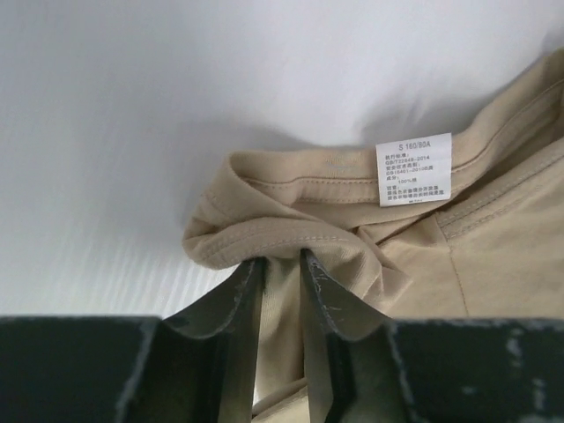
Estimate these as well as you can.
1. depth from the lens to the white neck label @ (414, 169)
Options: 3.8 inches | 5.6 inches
5.6 inches
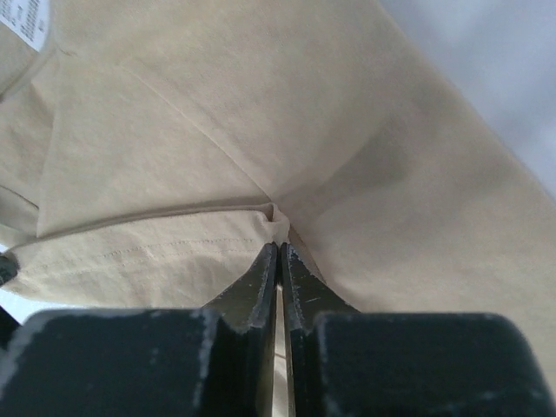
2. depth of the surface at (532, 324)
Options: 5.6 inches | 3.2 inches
5.6 inches
